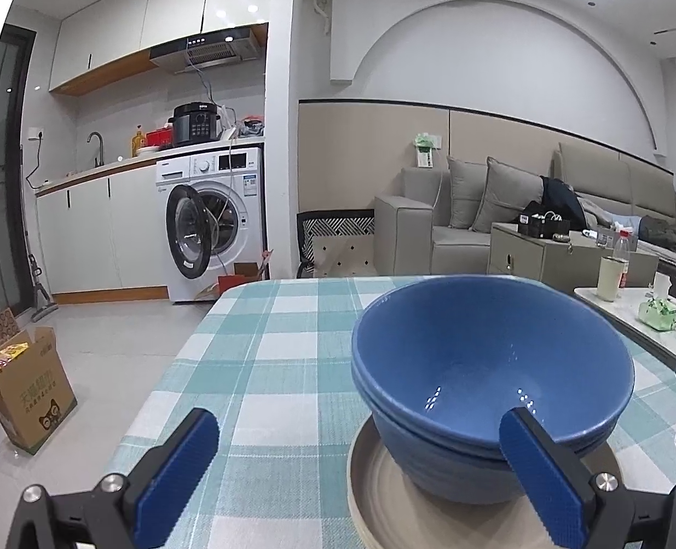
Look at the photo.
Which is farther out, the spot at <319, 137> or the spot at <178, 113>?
The spot at <319, 137>.

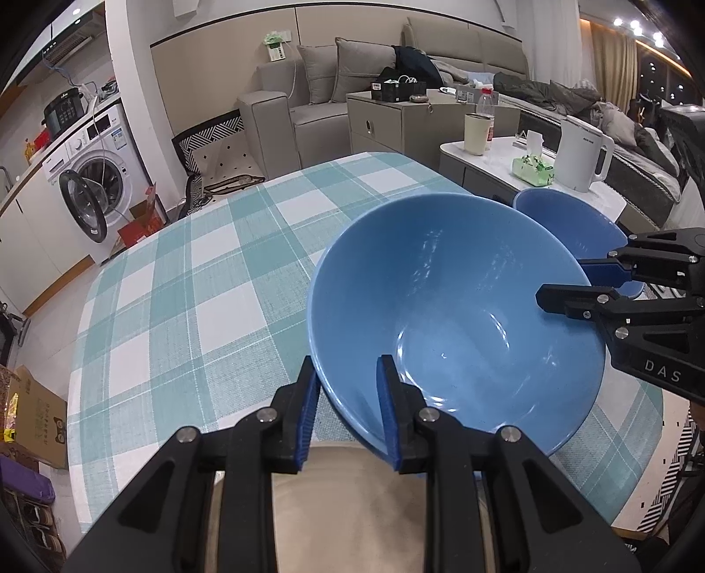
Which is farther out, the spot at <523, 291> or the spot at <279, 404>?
The spot at <523, 291>.

